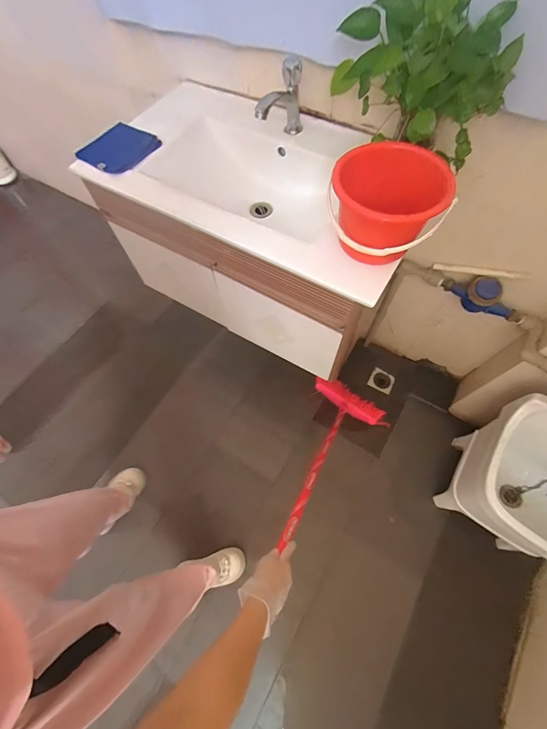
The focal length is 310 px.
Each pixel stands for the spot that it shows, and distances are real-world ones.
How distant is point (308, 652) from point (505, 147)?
7.397 feet

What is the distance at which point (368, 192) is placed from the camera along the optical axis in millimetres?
571

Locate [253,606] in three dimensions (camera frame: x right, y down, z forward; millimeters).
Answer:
(-29, 341, 439)

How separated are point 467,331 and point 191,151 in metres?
1.039

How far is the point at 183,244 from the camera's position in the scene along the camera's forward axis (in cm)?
77.1

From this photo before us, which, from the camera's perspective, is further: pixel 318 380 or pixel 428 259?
pixel 318 380

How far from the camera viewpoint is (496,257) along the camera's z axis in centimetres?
83.3

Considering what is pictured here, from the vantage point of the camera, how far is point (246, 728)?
92.8cm

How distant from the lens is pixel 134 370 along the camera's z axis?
83.84 inches

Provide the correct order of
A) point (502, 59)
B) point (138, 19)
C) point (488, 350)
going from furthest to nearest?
1. point (488, 350)
2. point (138, 19)
3. point (502, 59)

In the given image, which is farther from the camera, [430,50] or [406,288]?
[406,288]

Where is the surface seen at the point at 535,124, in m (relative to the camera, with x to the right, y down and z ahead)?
(0.496, -0.454, 0.591)

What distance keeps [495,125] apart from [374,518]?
1204 mm

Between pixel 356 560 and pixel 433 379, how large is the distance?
2.575 ft

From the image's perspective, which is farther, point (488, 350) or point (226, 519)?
point (226, 519)

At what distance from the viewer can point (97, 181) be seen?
0.758 m

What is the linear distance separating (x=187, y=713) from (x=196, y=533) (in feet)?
3.427

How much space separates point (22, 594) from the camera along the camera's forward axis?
40.6 cm

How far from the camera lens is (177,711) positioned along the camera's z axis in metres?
0.293

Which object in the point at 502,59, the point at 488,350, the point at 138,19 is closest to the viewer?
the point at 502,59

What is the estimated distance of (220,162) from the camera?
2.718 feet

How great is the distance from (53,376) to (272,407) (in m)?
1.599

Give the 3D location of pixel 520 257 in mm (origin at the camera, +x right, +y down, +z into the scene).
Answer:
(633, -275, 799)
